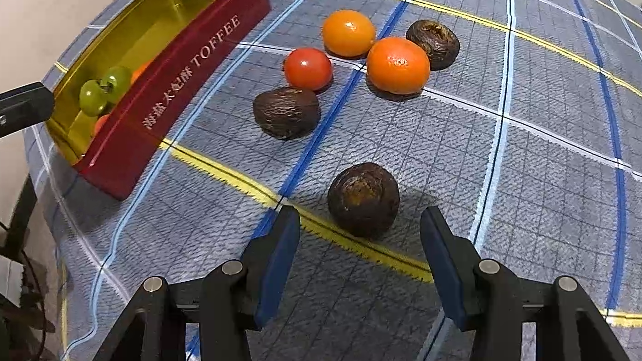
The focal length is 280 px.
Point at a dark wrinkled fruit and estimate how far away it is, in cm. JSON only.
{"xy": [363, 197], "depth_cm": 12.1}
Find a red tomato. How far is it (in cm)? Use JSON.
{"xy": [308, 68], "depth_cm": 16.9}
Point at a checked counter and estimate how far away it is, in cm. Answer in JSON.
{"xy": [567, 103], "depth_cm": 17.3}
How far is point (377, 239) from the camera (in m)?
0.13
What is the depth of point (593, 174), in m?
0.14
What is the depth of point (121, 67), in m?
0.19
